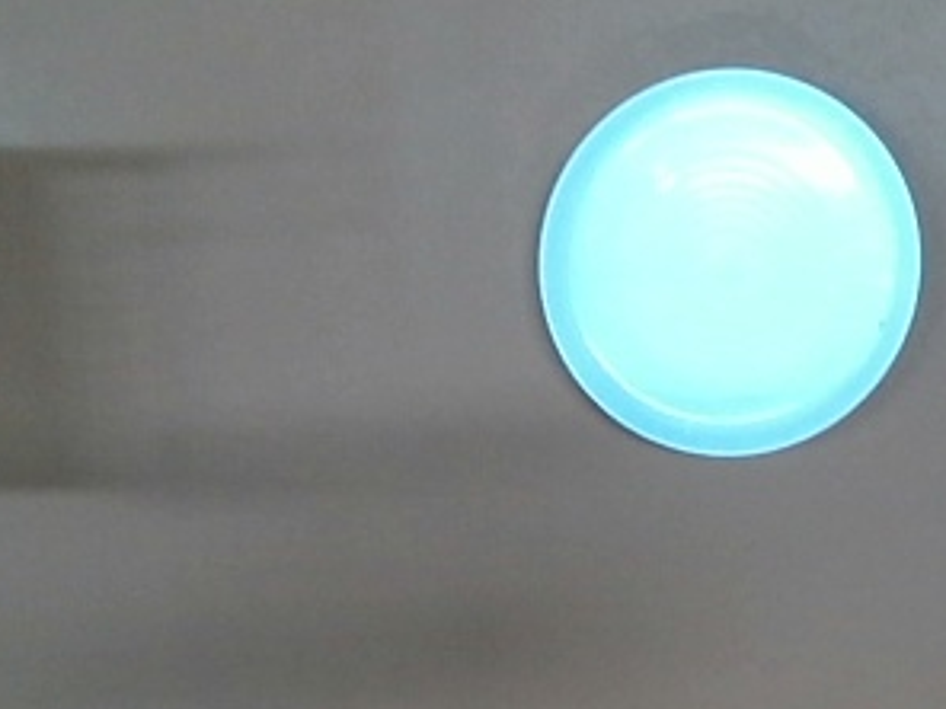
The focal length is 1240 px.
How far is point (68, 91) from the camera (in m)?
0.60
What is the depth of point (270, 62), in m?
0.60
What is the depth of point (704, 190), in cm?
60.8
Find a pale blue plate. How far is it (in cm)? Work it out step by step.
Position in the image: (727, 241)
Endpoints: (730, 71), (730, 455)
Apparent size = 455 - 71 = 384 px
True size ≈ 18.7 cm
Distance = focal length * true size / apparent size = 1240 * 18.7 / 384 = 60.4 cm
